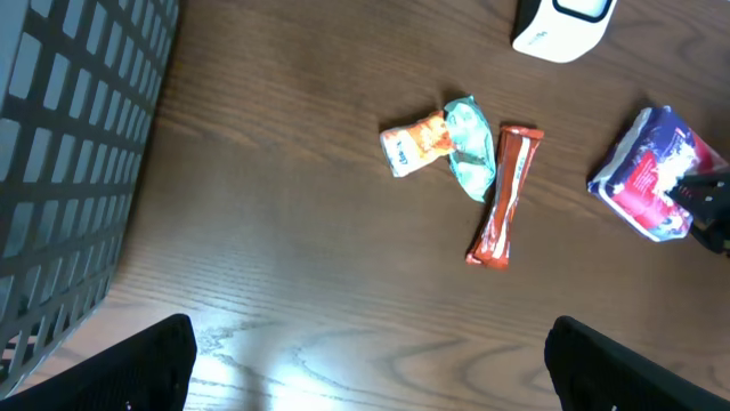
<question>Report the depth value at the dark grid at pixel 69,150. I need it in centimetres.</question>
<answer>20.0</answer>
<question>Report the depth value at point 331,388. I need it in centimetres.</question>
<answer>42.5</answer>
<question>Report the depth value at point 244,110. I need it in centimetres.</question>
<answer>39.6</answer>
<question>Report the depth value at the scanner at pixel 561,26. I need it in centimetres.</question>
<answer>40.6</answer>
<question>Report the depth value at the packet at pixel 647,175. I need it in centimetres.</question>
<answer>44.4</answer>
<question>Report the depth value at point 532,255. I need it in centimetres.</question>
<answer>47.8</answer>
